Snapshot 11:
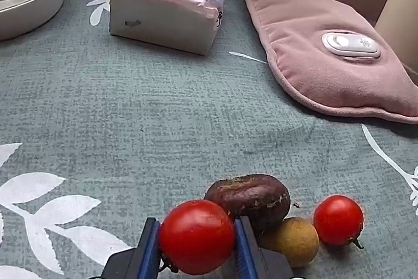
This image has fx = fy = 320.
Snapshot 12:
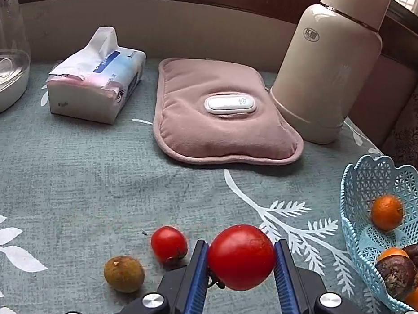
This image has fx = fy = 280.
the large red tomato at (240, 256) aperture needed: 1.1 in
